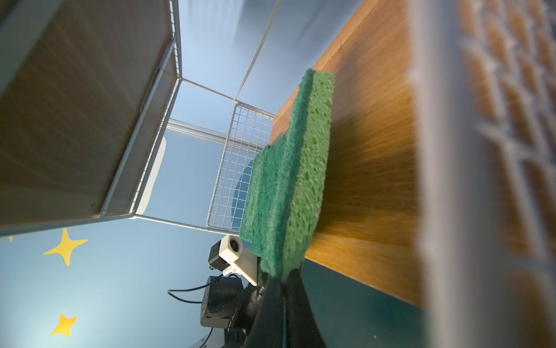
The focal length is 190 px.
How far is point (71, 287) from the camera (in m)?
0.606
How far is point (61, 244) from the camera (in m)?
0.614
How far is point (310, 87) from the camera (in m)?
0.112
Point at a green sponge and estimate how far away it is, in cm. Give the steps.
Location: (286, 185)
Edge pixels: (269, 273), (309, 69)
Span in pixels = √((309 - 269)² + (273 - 69)²) = 208 px
True span ≈ 10.3 cm
Depth = focal length × true span / span in pixels = 190 × 10.3 / 208 = 9.4 cm
